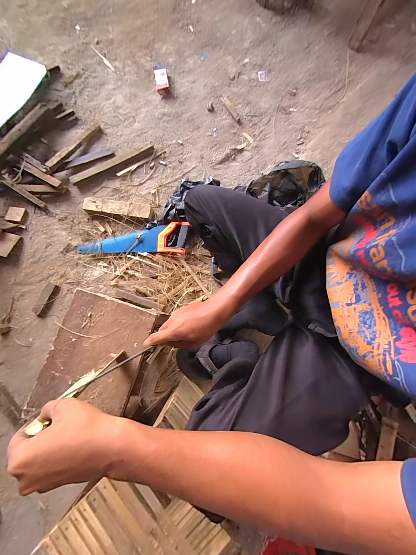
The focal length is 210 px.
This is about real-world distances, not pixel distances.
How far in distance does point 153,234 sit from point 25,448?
0.667m

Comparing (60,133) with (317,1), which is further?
(317,1)

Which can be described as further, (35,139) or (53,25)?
(53,25)

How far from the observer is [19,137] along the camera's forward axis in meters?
0.826

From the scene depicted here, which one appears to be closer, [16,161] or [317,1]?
[16,161]

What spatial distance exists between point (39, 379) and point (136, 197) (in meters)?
0.671

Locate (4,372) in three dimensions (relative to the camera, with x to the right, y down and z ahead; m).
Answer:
(-0.695, 0.324, 0.719)

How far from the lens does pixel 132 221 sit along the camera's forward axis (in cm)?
80.9

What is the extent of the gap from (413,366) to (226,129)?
1.020 metres

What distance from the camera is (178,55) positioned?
980 millimetres

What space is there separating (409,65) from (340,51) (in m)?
0.290

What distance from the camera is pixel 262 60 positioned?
0.975m

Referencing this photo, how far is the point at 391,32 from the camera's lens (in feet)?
3.159

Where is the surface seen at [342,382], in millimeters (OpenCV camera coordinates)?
(218, 170, 341)

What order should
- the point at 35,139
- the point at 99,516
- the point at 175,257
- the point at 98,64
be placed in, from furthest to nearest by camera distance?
1. the point at 98,64
2. the point at 35,139
3. the point at 175,257
4. the point at 99,516

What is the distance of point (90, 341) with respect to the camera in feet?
1.713

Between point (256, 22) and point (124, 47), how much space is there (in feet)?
2.066

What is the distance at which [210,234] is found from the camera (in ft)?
1.929

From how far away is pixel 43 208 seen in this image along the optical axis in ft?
2.679

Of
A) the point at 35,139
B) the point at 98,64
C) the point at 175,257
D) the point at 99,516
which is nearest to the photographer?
the point at 99,516

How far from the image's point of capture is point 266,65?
3.172ft

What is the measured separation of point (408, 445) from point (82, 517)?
2.911ft

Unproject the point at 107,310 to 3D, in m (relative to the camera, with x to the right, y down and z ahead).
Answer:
(-0.256, 0.083, 0.534)
